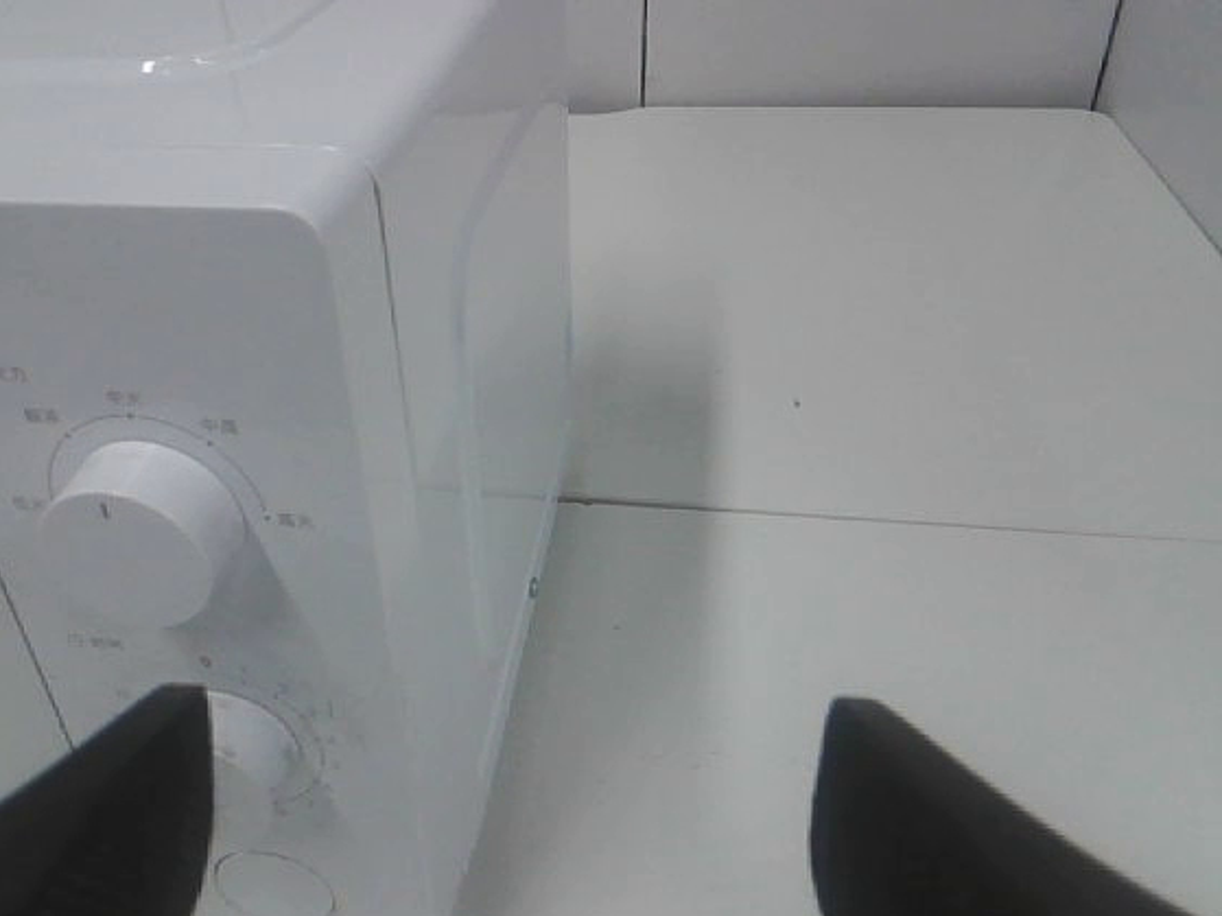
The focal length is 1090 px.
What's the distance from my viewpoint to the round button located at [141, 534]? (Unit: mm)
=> approx. 220 millimetres
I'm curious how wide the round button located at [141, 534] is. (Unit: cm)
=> approx. 3.5 centimetres
